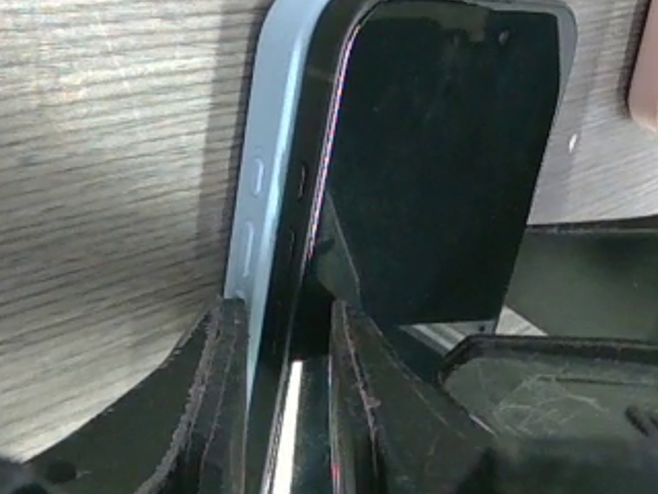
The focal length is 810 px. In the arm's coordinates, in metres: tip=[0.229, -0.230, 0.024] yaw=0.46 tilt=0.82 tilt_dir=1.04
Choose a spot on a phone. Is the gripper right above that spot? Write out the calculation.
Phone: pixel (445, 153)
Going straight down, the gripper lands at: (286, 319)
Error right in the picture: about 0.032 m
Error up in the picture: about 0.027 m
Picture right, in the arm's axes = (cos(yaw), sin(yaw)) = (cos(0.46), sin(0.46)) = (0.896, 0.444)
Picture up, in the arm's axes = (-sin(yaw), cos(yaw)) = (-0.444, 0.896)
Move = error right * picture right + error up * picture up = 0.032 * (0.896, 0.444) + 0.027 * (-0.444, 0.896) = (0.017, 0.038) m
New position = tip + move = (0.229, -0.230) + (0.017, 0.038) = (0.246, -0.192) m
Length of the move = sqrt(0.017^2 + 0.038^2) = 0.042 m
Lined up (within 0.02 m)? 0.042 >= 0.02, so no
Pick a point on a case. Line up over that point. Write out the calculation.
Case: pixel (272, 136)
Going straight down, the gripper lands at: (286, 319)
Error right in the picture: about -0.001 m
Error up in the picture: about 0.035 m
Picture right, in the arm's axes = (cos(yaw), sin(yaw)) = (cos(0.46), sin(0.46)) = (0.896, 0.444)
Picture up, in the arm's axes = (-sin(yaw), cos(yaw)) = (-0.444, 0.896)
Move = error right * picture right + error up * picture up = -0.001 * (0.896, 0.444) + 0.035 * (-0.444, 0.896) = (-0.016, 0.031) m
New position = tip + move = (0.229, -0.230) + (-0.016, 0.031) = (0.213, -0.199) m
Length of the move = sqrt((-0.016)^2 + 0.031^2) = 0.035 m
Lined up before moving (within 0.02 m)? 0.035 >= 0.02, so no
